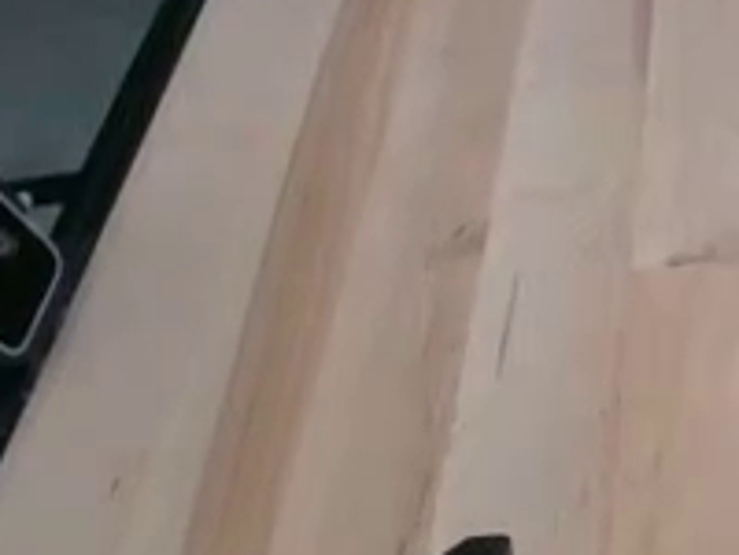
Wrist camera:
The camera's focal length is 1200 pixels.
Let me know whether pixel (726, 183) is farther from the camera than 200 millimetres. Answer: Yes.
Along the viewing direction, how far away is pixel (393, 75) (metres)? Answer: 0.443 metres.
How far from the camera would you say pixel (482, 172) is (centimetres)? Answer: 39.1 centimetres.
